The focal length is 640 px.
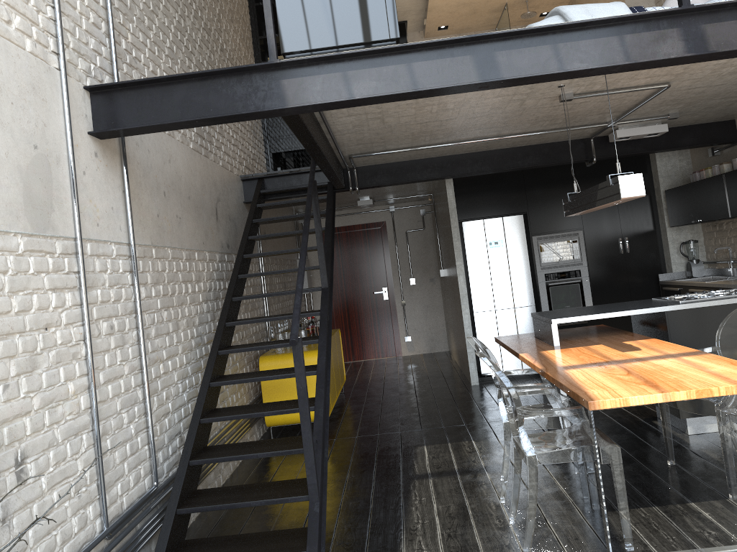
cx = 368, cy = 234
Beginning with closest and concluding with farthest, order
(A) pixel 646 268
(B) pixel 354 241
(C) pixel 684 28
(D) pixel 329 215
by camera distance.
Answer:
(C) pixel 684 28, (D) pixel 329 215, (A) pixel 646 268, (B) pixel 354 241

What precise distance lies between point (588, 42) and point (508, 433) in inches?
85.6

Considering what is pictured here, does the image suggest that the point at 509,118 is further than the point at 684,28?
Yes

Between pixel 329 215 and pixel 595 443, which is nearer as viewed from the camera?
pixel 595 443

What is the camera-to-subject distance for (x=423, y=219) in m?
10.4

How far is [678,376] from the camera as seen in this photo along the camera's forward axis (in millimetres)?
3070

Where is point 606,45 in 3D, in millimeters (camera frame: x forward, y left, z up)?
(3127, -1168, 929)

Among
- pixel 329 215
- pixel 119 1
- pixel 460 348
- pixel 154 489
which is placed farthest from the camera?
pixel 460 348

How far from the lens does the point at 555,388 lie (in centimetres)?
345

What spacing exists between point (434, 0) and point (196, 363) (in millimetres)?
6710

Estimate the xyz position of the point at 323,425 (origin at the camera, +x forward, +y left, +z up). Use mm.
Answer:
(3639, 257, -1094)

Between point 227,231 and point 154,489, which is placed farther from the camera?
point 227,231

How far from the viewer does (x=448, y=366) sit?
8715 mm

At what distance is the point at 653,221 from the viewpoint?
7.36m

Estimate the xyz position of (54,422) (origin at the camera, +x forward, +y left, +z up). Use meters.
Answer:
(2.55, 1.26, -0.76)

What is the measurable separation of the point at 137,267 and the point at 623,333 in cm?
344

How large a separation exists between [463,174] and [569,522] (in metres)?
3.64

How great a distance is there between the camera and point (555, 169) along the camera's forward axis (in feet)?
24.4

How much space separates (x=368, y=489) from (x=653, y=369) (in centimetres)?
198

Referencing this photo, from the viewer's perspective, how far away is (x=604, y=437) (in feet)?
10.2

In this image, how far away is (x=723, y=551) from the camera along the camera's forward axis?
2800 mm

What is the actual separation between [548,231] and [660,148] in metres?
1.61

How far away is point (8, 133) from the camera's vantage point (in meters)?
2.48
